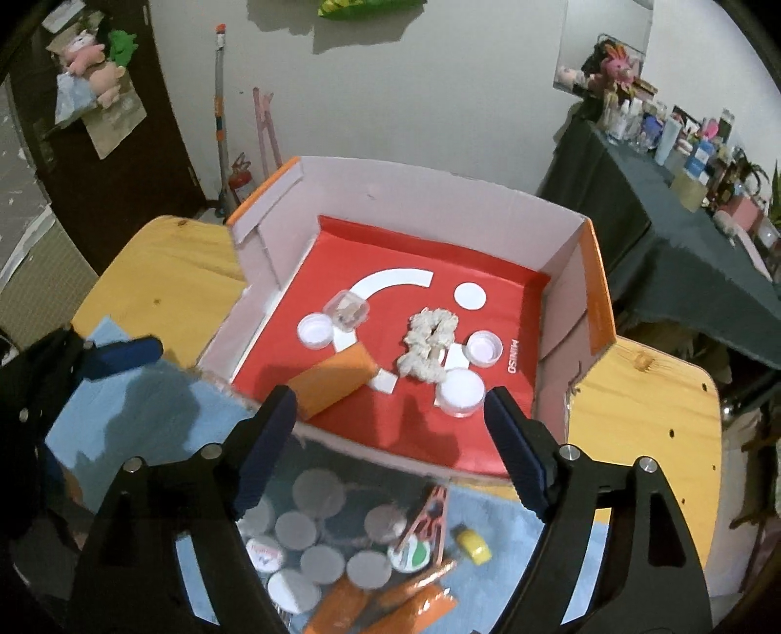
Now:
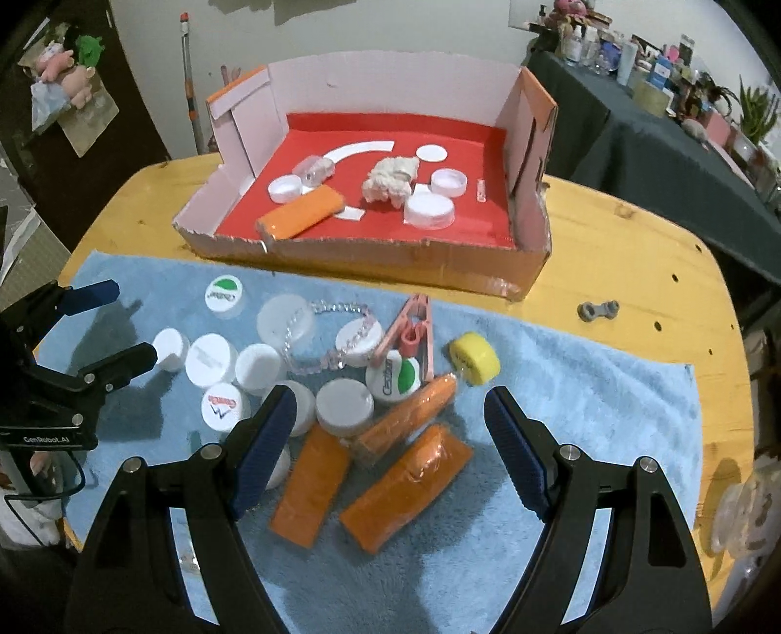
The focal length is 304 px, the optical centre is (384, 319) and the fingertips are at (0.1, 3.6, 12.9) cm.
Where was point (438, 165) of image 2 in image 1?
[475, 317]
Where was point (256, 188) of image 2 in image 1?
[283, 309]
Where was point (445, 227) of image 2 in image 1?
[473, 412]
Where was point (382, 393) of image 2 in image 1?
[399, 565]
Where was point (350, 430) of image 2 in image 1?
[372, 587]
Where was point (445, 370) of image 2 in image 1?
[451, 547]
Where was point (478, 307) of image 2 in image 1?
[486, 493]
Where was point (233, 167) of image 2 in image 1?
[257, 286]
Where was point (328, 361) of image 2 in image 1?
[359, 543]
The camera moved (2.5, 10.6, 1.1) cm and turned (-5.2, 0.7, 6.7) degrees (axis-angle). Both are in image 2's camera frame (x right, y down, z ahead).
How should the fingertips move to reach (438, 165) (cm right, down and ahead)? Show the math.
Match in image 1: (475, 317)
Lens distortion: too large to triangulate
Depth by eye ≈ 25.1 cm
Right of the camera ≈ 4.9 cm
Down from the camera ≈ -14.2 cm
Offset = (right, down, depth) - fingertips = (4.9, -14.2, 25.1) - (0.1, 3.6, 12.9) = (4.8, -17.8, 12.2) cm
Would the fingertips close on that exact spot? no
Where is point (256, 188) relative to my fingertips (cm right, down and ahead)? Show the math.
Match in image 1: (283, 309)
Lens distortion: too large to triangulate
Depth by eye ≈ 25.4 cm
Right of the camera ≈ -12.3 cm
Down from the camera ≈ -12.6 cm
Offset = (right, down, depth) - fingertips = (-12.3, -12.6, 25.4) - (0.1, 3.6, 12.9) = (-12.4, -16.2, 12.5) cm
Would the fingertips close on that exact spot? no
